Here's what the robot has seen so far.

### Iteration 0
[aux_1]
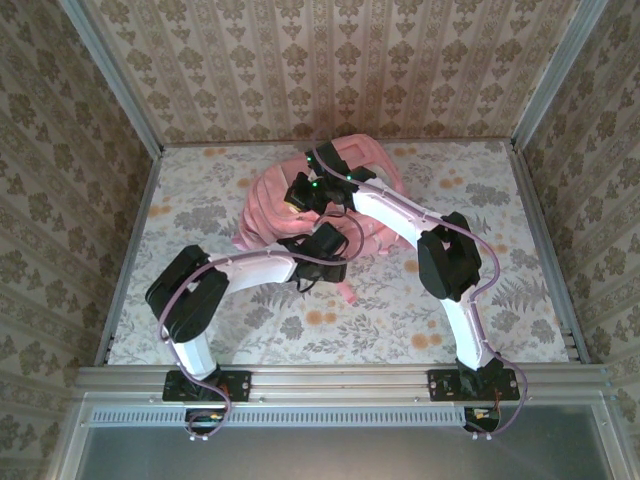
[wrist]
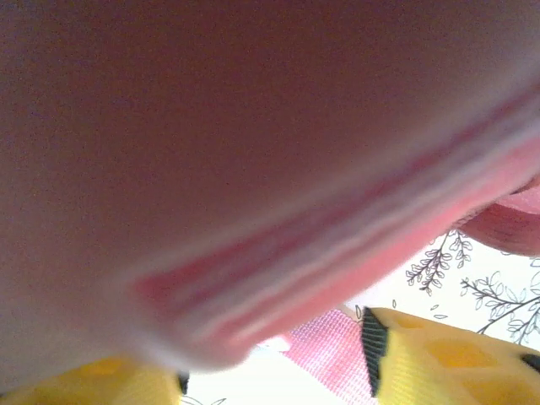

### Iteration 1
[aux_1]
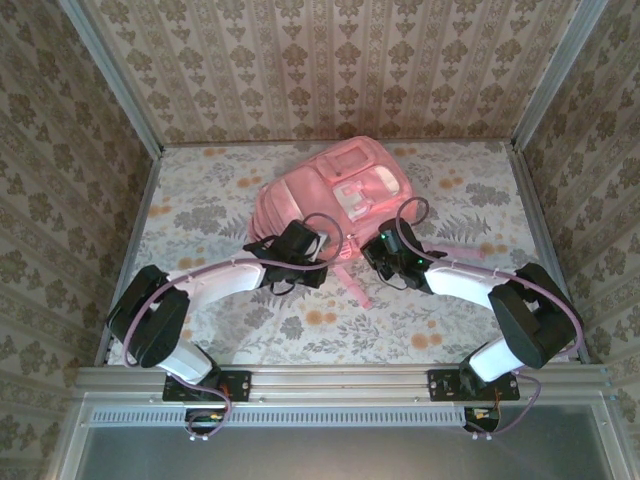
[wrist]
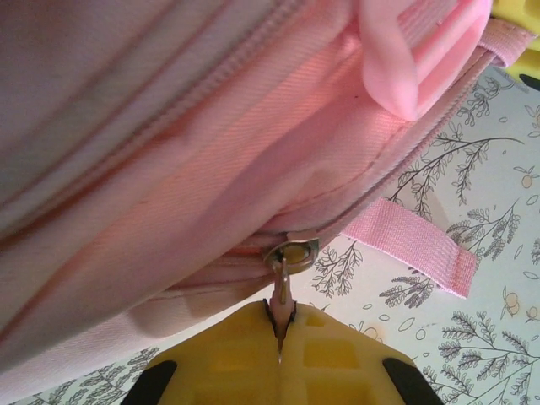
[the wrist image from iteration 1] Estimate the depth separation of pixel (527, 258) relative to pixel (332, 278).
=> 4.2 cm
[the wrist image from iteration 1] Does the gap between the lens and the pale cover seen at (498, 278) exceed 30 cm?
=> no
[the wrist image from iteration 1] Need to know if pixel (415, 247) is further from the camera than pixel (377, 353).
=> yes
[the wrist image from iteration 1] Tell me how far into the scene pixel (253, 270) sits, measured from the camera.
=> 9.4 cm
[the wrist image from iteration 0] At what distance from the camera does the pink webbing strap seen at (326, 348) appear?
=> 11.6 cm
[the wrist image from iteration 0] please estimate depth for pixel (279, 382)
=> 11.8 cm
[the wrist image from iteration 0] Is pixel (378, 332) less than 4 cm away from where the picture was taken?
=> no
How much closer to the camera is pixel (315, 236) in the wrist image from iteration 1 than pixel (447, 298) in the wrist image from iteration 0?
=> 3.4 cm
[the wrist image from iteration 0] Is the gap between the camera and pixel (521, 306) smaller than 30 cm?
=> yes
